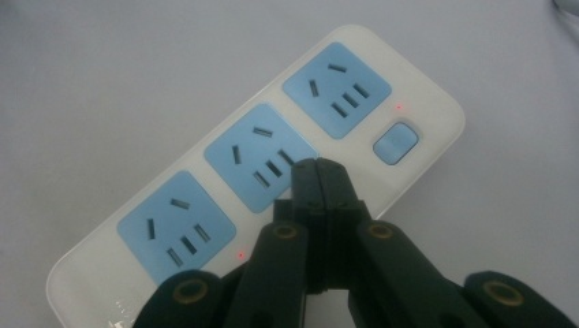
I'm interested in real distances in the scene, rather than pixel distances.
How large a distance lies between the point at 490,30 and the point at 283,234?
17.1 centimetres

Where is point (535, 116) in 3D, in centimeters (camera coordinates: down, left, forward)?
(-2.4, -12.4, 14.8)

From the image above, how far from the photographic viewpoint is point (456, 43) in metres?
0.162

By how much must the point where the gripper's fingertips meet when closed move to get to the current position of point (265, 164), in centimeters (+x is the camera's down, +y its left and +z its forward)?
(-0.6, 1.8, 0.3)

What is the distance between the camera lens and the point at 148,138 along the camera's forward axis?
15.3 centimetres

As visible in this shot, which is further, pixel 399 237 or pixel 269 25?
pixel 269 25

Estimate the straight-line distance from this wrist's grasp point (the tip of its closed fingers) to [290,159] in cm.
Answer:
1.2

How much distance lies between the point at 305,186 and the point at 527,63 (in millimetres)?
154

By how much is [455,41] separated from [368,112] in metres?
0.086

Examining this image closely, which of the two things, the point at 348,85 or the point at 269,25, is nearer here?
the point at 348,85

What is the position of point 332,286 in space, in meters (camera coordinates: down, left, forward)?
(0.034, -0.012, 0.082)

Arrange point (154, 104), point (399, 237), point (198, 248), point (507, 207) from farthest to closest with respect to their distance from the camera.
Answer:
point (154, 104), point (507, 207), point (198, 248), point (399, 237)

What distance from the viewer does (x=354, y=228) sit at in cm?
7.5

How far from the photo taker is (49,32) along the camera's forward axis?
6.85 inches

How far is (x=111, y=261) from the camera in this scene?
10.7 cm

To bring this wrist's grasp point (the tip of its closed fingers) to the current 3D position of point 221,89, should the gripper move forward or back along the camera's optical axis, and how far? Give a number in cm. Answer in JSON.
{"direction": "forward", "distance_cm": 4.7}

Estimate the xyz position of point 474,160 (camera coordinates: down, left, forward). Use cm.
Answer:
(-0.2, -9.0, 14.3)

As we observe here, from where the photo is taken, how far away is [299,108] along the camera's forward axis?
0.397ft

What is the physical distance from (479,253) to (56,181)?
0.205 metres

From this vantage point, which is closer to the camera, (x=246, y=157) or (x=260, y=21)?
(x=246, y=157)

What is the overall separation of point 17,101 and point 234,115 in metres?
0.134

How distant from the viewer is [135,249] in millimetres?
108

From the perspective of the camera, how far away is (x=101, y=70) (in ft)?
0.543

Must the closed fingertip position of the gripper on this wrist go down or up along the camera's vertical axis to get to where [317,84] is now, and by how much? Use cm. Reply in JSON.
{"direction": "up", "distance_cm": 4.0}

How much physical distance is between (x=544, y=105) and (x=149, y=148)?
202mm

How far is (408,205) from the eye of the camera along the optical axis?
0.454 ft

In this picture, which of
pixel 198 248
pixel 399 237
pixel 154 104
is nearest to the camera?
pixel 399 237
